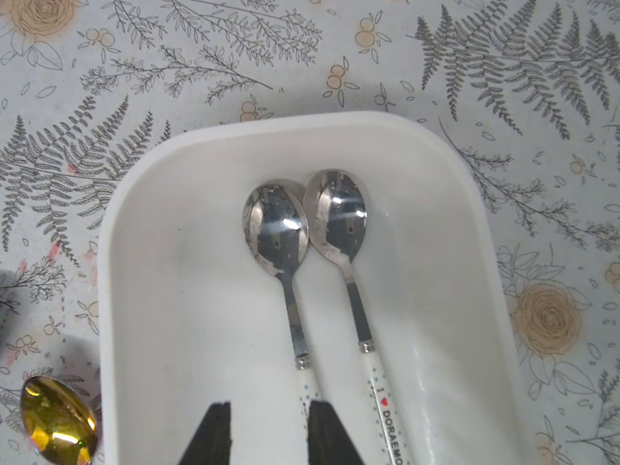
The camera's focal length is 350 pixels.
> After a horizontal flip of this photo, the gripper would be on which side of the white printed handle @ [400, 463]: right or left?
Right
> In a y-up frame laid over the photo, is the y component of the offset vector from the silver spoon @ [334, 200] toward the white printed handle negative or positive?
Negative
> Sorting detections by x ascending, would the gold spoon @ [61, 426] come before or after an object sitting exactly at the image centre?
Before
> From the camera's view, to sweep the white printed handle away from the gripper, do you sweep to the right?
Yes
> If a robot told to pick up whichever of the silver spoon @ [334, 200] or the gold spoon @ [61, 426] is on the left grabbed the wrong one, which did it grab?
The silver spoon
